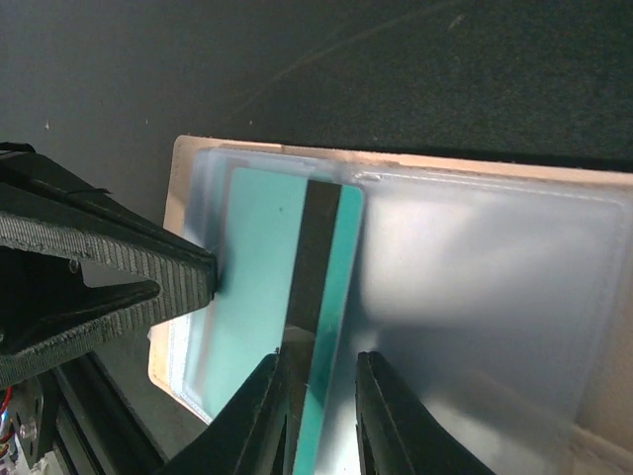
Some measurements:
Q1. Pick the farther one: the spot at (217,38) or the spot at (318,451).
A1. The spot at (217,38).

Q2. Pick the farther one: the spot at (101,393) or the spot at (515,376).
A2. The spot at (101,393).

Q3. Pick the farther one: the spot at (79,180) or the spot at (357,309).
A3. The spot at (79,180).

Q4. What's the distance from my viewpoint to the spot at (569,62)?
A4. 72mm.

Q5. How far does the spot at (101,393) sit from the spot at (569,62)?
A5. 273mm.

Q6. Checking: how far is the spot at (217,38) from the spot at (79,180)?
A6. 73mm.

